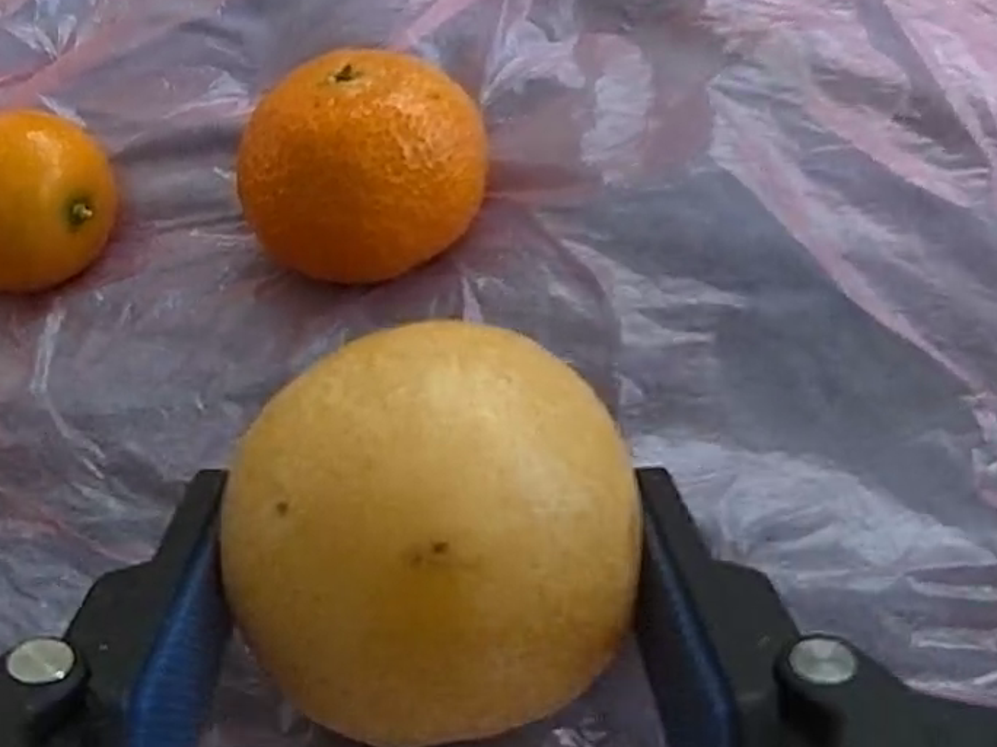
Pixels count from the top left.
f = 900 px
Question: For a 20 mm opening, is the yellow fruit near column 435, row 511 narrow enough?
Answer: No.

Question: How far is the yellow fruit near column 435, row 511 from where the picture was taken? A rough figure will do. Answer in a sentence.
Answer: The depth of the yellow fruit near column 435, row 511 is 87 mm.

